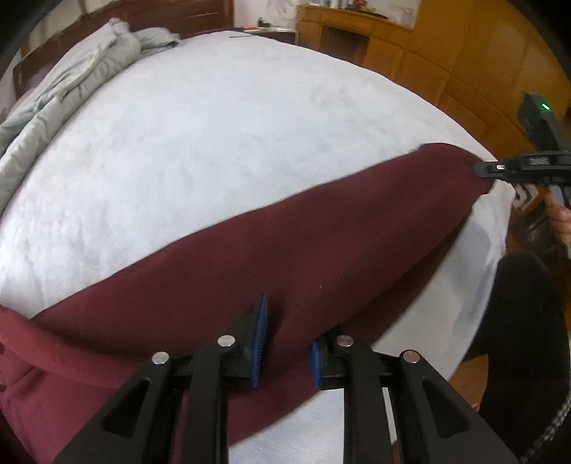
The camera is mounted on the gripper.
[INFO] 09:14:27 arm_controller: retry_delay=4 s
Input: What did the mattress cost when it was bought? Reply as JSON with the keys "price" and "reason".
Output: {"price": null, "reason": "The photo doesn't show what the mattress cost."}
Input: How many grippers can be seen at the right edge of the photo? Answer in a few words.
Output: Just one
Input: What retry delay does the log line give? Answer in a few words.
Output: 4 s
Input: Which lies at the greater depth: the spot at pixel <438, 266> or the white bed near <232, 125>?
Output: The white bed near <232, 125>
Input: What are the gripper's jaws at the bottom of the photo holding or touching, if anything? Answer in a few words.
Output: Dark red fabric
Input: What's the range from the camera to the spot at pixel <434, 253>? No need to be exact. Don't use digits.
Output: Two hundred one millimetres
